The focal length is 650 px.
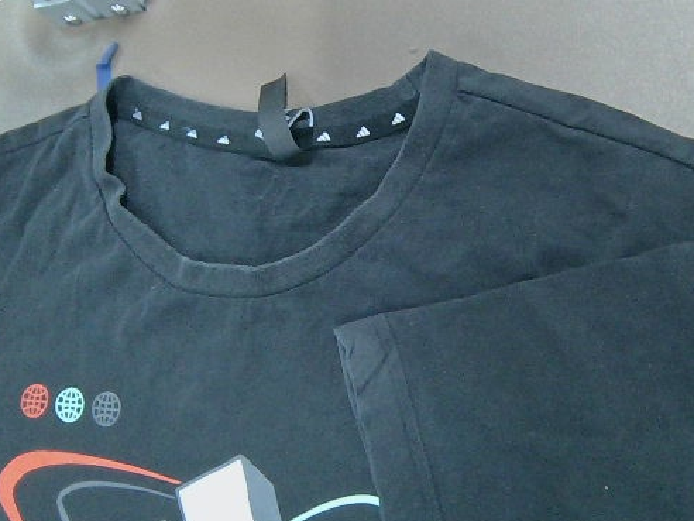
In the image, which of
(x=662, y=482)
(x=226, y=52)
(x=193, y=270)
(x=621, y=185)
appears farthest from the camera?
(x=226, y=52)

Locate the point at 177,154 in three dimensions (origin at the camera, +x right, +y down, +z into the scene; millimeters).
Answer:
(-91, -57, 362)

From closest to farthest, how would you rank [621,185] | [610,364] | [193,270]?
[610,364] < [621,185] < [193,270]

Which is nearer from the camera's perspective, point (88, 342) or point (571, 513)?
point (571, 513)

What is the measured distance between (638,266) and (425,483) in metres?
0.127

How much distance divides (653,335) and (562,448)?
0.190 feet

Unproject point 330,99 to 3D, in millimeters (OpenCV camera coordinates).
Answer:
(-8, -83, 340)

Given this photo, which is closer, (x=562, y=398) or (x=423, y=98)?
(x=562, y=398)

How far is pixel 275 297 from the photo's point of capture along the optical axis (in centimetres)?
32.0

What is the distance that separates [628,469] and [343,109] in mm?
209

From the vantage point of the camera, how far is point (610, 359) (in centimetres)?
25.4

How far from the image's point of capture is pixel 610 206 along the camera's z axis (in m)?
0.274

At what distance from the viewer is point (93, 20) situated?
0.400 meters

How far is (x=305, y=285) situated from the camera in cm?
31.6

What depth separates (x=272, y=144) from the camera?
32.9 centimetres

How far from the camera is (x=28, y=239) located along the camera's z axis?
15.09 inches

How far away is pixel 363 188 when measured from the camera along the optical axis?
31.8 cm

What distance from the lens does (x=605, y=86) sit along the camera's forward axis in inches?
11.49

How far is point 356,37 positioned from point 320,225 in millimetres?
102

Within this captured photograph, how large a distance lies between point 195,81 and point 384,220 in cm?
14.3

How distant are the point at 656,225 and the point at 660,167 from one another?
0.084 ft

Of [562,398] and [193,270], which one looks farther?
[193,270]

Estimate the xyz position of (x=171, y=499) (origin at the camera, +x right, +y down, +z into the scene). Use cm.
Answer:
(-8.4, 11.5, 31.7)
